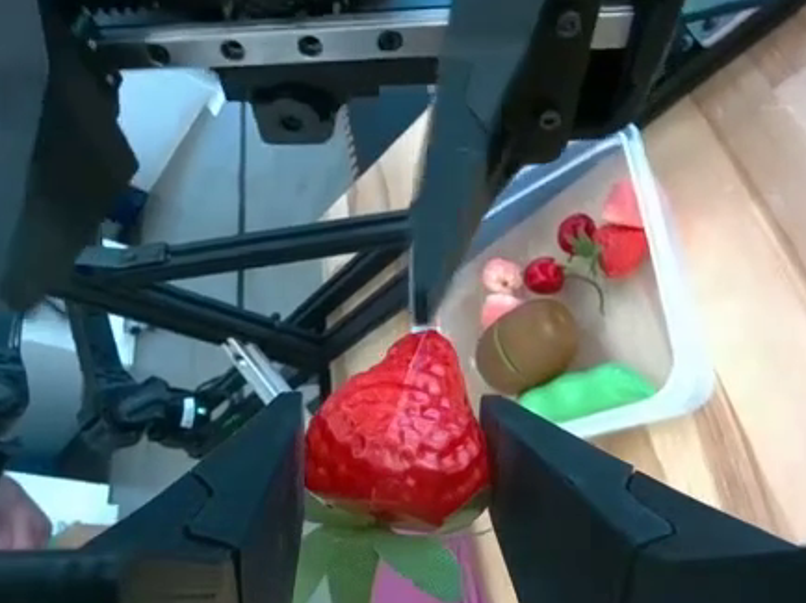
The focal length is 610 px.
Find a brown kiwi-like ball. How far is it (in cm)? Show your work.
Pixel: (528, 346)
Edges: (478, 370), (574, 322)
Size in the image = √((574 − 478)² + (370 − 322)²) = 107 px
Physical size ≈ 6.5 cm
Depth = focal length × physical size ÷ size in the image = 610 × 6.5 ÷ 107 = 37.1 cm
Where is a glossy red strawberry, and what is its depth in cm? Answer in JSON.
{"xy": [396, 464], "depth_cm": 9.0}
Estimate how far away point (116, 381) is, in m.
0.667
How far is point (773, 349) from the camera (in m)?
0.284
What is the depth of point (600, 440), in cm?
34.2
